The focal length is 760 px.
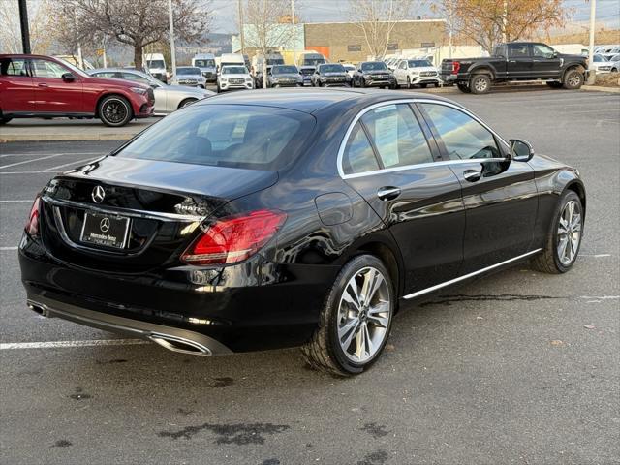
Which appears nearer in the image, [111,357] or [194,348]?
[194,348]

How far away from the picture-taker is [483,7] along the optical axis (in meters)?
46.5

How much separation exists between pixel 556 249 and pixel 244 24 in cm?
5904

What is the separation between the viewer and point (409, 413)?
3.98 meters

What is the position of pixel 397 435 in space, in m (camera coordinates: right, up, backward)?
(0.43, -1.00, -3.74)

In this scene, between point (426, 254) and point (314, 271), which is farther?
point (426, 254)

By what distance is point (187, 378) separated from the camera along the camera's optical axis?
14.6 feet

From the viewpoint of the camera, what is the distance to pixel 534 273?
21.8 feet

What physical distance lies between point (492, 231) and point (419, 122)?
0.99 m

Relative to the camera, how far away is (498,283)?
20.9 ft

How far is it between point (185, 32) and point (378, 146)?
4259 centimetres

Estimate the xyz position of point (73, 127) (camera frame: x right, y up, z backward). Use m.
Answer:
(-6.45, 2.86, -20.72)

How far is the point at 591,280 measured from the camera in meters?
6.39

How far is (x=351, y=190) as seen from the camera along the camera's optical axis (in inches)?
173

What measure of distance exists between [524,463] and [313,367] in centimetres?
144

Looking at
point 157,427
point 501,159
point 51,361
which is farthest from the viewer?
point 501,159

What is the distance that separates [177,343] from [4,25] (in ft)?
207

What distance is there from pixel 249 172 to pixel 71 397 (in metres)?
1.57

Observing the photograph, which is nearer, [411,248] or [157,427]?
[157,427]

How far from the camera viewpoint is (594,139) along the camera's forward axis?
16734mm

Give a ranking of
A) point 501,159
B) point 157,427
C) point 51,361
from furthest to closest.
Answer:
point 501,159, point 51,361, point 157,427

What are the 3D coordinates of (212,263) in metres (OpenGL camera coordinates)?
(-0.48, -0.16, -3.79)

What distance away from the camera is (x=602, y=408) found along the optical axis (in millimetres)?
4035
